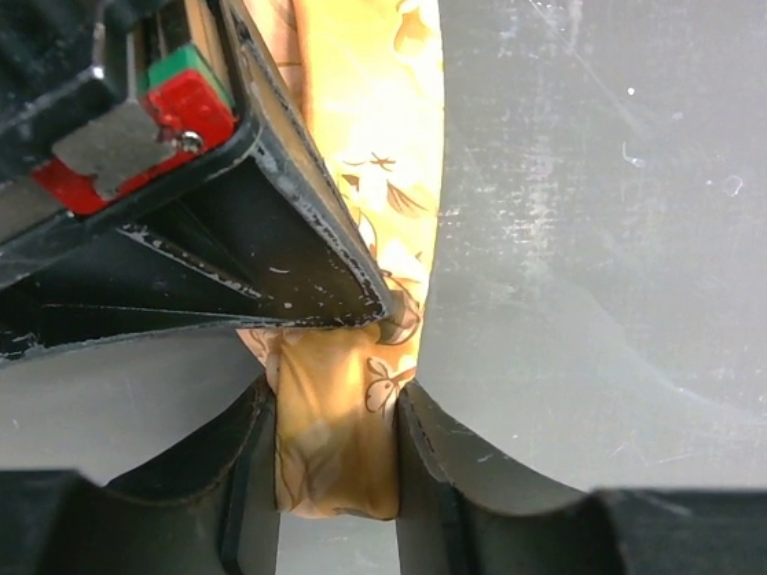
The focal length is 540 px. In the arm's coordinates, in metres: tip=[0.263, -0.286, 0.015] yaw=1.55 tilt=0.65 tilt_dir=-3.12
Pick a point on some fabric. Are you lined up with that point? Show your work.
Fabric: pixel (352, 43)
Going straight down, the gripper lands at: (337, 380)
Error right in the picture ≈ 0.005 m
Error up in the picture ≈ 0.082 m
Picture right, in the arm's axes = (cos(yaw), sin(yaw)) = (cos(1.55), sin(1.55)) = (0.021, 1.000)
Picture up, in the arm's axes = (-sin(yaw), cos(yaw)) = (-1.000, 0.021)
Move = error right · picture right + error up · picture up = 0.005 · (0.021, 1.000) + 0.082 · (-1.000, 0.021) = (-0.082, 0.007) m
Target = tip + move = (0.263, -0.286) + (-0.082, 0.007) = (0.181, -0.279) m
Length of the move = √((-0.082)² + 0.007²) = 0.082 m
Lined up (within 0.02 m)? 0.082 ≥ 0.02, so no
